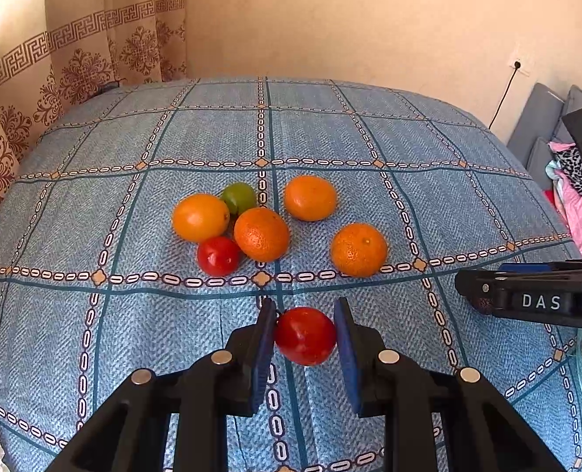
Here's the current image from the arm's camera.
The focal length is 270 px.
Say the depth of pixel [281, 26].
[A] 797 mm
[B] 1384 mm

A

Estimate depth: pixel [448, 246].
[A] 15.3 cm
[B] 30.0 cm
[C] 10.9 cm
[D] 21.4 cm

D

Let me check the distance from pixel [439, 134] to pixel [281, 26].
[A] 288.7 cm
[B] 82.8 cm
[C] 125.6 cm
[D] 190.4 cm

B

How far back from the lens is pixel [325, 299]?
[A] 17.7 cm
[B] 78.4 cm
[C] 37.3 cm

A

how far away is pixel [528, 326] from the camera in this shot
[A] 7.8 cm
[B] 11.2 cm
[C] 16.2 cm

C

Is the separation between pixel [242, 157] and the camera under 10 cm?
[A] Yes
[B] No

B

